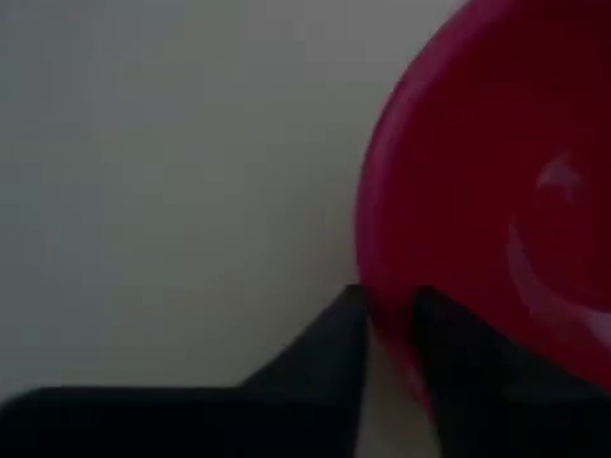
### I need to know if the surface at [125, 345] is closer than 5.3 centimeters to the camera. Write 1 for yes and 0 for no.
0

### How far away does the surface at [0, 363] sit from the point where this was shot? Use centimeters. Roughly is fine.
Around 11 centimeters.

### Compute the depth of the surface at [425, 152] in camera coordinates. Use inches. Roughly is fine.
Depth: 4 inches.

